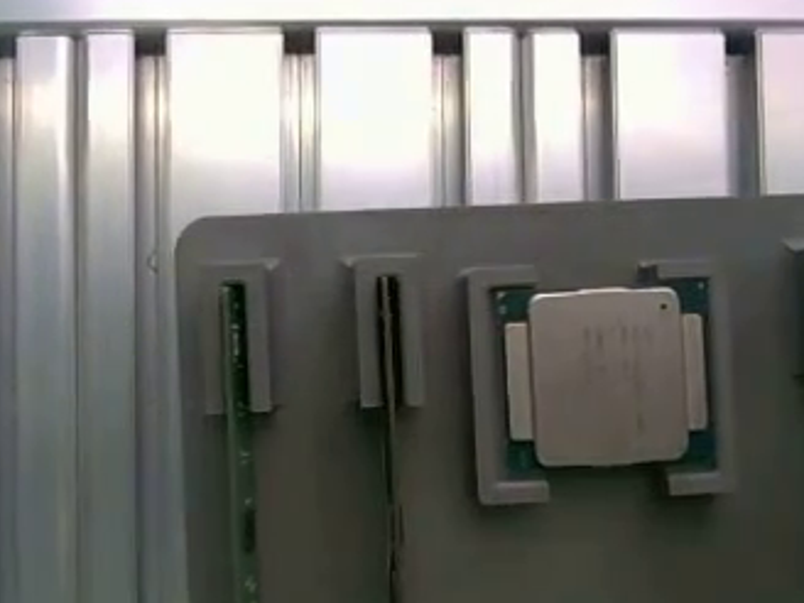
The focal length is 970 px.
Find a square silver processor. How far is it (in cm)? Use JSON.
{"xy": [609, 395], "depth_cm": 23.5}
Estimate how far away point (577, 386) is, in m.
0.235
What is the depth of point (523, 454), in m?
0.238
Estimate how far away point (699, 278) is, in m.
0.240
